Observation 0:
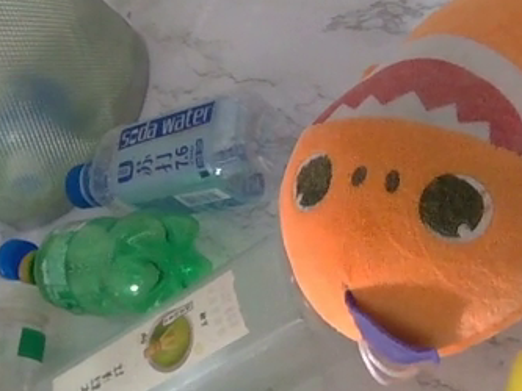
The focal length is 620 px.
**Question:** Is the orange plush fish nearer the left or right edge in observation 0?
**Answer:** right

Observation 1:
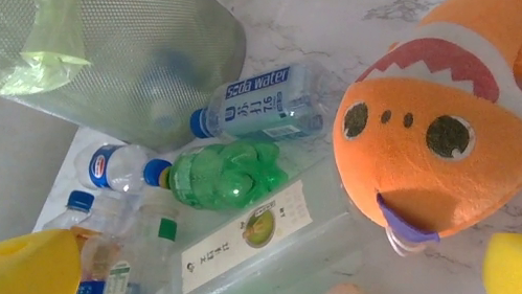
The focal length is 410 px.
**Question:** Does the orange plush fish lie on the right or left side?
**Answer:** right

